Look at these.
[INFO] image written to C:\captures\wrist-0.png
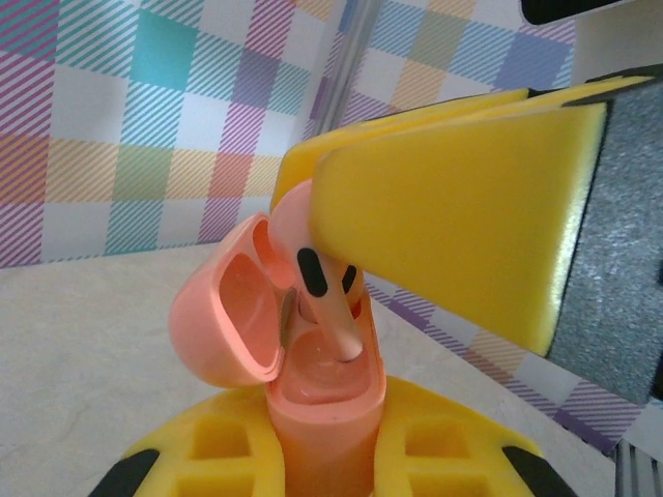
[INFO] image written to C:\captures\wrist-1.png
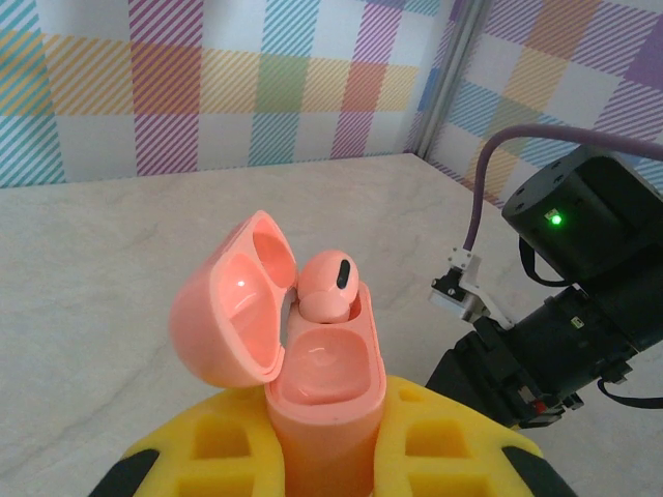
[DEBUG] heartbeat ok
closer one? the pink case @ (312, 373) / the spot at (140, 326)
The pink case @ (312, 373).
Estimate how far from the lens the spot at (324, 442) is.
2.6 in.
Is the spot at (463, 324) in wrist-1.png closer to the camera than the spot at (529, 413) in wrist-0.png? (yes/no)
Yes.
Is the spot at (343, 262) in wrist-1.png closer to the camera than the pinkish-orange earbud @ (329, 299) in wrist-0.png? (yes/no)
No.
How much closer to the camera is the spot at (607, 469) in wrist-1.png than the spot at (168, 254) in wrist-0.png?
13.1 in.
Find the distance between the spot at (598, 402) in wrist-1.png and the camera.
15.8 in.
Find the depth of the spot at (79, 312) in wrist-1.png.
13.8 in.
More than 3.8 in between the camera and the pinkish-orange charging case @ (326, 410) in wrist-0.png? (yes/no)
No.
